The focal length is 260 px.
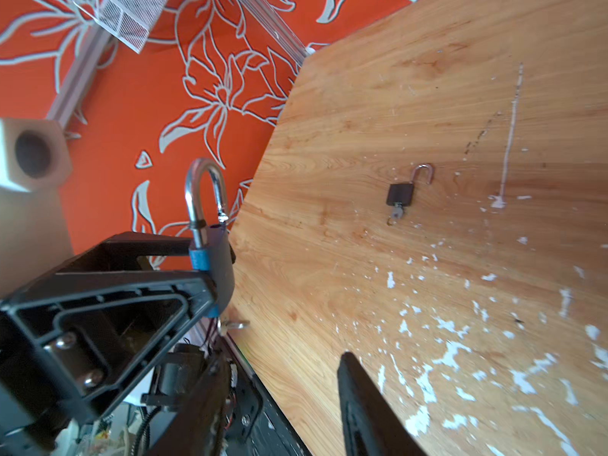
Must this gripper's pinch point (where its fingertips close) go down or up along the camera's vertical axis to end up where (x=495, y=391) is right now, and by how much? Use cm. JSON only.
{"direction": "down", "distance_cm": 8.7}

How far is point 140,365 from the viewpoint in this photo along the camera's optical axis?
0.391ft

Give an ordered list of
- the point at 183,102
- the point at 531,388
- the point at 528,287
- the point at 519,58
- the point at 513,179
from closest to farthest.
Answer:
the point at 531,388 → the point at 528,287 → the point at 513,179 → the point at 519,58 → the point at 183,102

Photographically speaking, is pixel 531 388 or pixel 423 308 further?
pixel 423 308

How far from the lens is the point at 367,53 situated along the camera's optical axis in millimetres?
544

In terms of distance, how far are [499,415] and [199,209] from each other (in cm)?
29.3

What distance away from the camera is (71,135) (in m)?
0.493

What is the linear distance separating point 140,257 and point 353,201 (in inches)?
13.23

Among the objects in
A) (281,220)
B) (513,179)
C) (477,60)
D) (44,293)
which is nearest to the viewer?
(44,293)

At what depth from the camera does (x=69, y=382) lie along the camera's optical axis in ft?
0.353

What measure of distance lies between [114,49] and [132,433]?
85.8cm

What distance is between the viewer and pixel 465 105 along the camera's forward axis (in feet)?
1.161

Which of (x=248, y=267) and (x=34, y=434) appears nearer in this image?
(x=34, y=434)

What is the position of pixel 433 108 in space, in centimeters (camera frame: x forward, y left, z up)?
(38.7, -18.8, 16.6)

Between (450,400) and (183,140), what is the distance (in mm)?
690

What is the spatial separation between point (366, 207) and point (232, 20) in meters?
0.611

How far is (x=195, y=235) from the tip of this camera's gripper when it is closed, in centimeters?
6.4

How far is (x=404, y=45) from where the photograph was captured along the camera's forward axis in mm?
474

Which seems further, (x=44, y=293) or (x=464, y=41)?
(x=464, y=41)

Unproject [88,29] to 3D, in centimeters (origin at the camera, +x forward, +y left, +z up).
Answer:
(47.5, 43.9, 37.8)

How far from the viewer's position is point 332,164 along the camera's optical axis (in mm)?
500

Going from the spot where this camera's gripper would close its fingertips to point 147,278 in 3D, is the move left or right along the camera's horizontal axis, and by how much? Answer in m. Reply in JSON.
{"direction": "left", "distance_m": 0.063}

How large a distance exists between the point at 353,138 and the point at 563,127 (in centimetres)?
27.4

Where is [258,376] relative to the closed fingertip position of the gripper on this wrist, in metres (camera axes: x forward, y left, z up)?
(0.344, 0.071, -0.190)

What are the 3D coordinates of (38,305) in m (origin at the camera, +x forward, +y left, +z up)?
(0.101, 0.113, -0.031)

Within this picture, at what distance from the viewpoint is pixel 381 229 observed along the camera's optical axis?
14.86 inches

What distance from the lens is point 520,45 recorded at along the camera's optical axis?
0.332m
